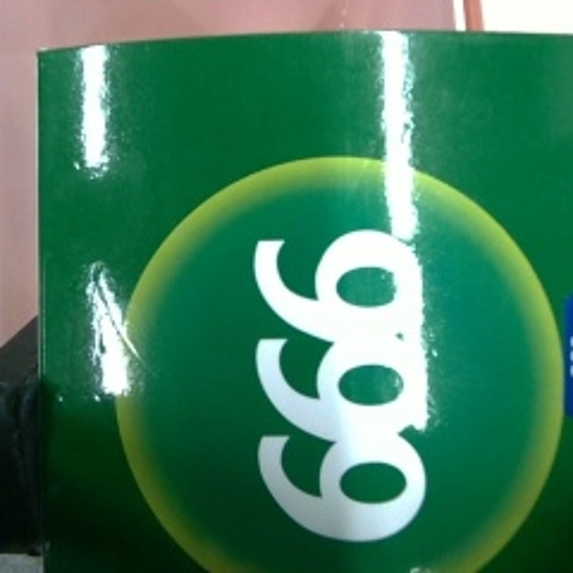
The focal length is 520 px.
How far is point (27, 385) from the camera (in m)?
0.07
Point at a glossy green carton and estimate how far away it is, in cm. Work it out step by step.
Location: (335, 180)
Edge pixels: (42, 304), (570, 300)
Apparent size = √((570 − 42)² + (304 − 300)²) = 528 px
Real size ≈ 6.8 cm
Depth = focal length × real size / apparent size = 520 × 6.8 / 528 = 6.7 cm
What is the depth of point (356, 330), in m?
0.06
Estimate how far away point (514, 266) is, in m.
0.06
